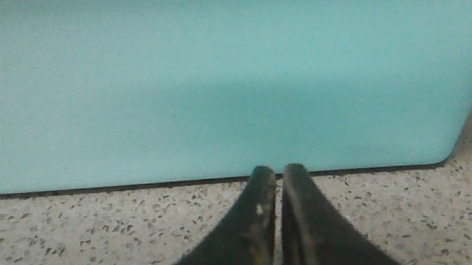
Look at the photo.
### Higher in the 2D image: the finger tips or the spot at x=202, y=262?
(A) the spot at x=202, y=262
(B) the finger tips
B

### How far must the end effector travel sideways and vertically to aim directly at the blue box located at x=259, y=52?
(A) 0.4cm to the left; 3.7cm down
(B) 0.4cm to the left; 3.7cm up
B

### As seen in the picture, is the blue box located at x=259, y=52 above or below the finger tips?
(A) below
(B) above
B

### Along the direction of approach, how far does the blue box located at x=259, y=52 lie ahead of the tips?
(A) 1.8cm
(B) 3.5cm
B

